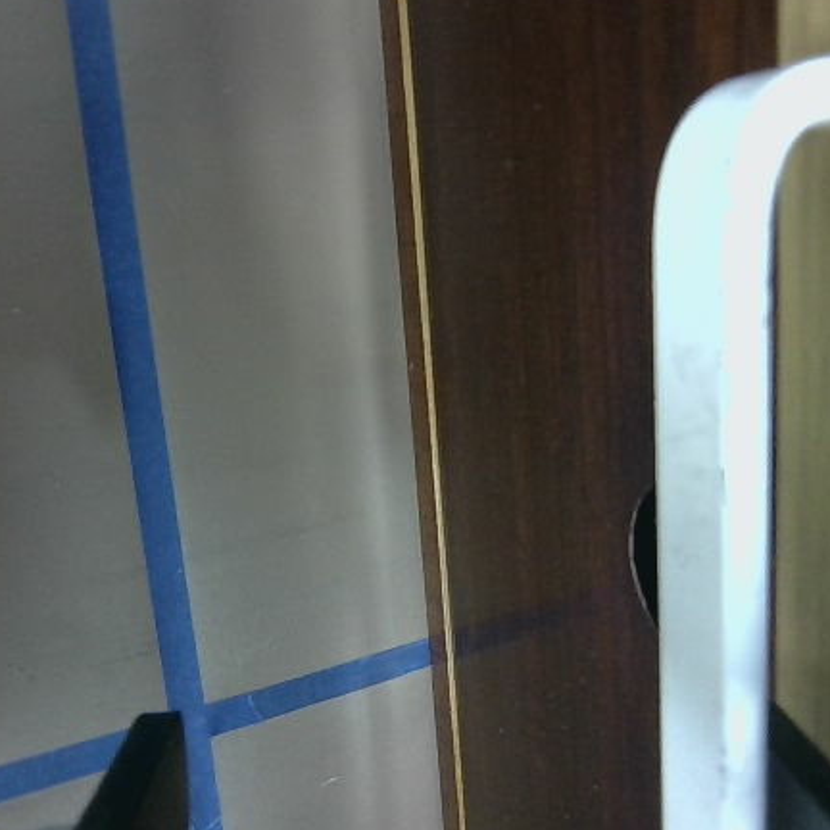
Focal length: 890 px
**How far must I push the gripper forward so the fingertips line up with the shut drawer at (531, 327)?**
The shut drawer at (531, 327) is 54 mm ahead.

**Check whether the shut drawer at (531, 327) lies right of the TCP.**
yes

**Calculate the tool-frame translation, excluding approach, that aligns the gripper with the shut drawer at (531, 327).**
Move 22 mm to the right and 70 mm up.

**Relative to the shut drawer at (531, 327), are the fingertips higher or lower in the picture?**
The fingertips are lower in the picture.

